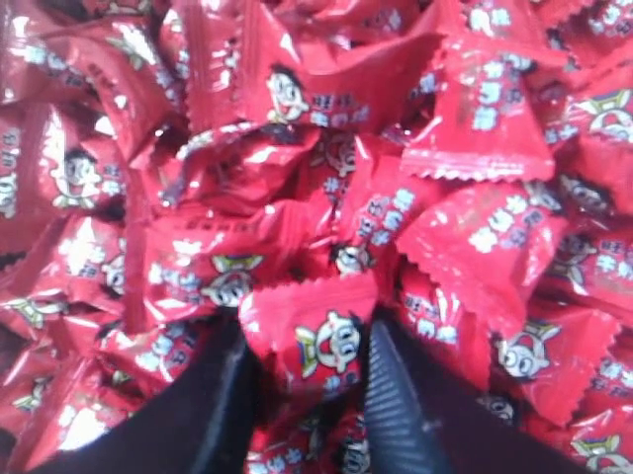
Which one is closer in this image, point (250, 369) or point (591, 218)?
point (250, 369)

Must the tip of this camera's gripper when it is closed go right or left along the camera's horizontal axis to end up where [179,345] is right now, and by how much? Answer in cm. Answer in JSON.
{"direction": "left", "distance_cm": 3.1}

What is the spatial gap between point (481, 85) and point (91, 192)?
9.8cm

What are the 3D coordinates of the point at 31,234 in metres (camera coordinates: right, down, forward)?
(-0.076, 0.005, 0.132)

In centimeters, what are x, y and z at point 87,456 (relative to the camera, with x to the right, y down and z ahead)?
(-2.8, 3.0, 6.1)

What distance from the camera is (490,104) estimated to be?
0.100m

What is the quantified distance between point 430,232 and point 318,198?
0.090 ft

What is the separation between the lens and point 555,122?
11.7 centimetres

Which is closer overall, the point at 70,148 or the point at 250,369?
the point at 250,369

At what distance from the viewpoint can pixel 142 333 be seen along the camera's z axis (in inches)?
4.50

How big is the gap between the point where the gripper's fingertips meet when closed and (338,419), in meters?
0.020

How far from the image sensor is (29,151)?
126 mm

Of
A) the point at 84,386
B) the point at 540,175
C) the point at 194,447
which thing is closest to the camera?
the point at 194,447

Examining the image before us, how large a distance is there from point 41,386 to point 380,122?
0.360ft

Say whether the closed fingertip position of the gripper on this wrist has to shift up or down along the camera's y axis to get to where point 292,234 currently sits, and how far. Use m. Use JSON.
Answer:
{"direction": "up", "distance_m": 0.028}

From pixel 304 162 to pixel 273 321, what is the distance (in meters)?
0.040

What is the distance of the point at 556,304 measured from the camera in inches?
4.70

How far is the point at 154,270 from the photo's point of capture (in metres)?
0.105

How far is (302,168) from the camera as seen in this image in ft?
0.387

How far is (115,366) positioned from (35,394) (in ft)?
0.081

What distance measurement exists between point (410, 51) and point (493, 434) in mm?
77

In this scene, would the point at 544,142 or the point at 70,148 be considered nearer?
the point at 544,142

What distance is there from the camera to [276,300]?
99 mm

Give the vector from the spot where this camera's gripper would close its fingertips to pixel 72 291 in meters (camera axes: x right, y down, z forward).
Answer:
(-0.062, -0.012, 0.007)

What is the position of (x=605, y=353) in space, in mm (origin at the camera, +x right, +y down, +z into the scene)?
(65, 31, 110)

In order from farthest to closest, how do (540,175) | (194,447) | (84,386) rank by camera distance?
1. (84,386)
2. (540,175)
3. (194,447)

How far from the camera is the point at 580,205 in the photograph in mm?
113
